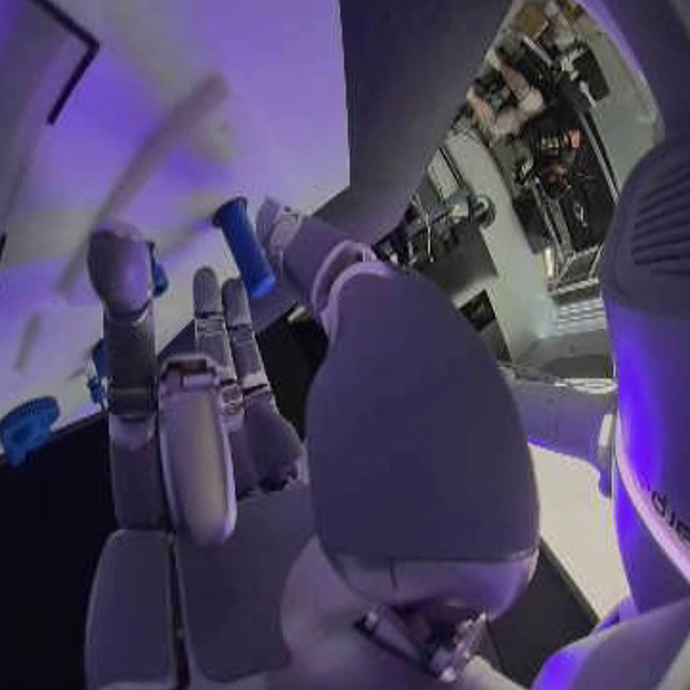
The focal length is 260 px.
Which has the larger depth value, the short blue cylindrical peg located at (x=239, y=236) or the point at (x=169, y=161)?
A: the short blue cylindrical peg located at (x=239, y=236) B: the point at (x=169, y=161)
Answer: A
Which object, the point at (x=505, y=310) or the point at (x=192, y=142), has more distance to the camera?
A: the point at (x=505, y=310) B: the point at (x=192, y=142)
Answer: A
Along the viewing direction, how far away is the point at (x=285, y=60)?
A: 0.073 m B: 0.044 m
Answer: A
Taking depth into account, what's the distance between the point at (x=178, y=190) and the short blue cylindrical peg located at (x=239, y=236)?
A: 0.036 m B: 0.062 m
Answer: A
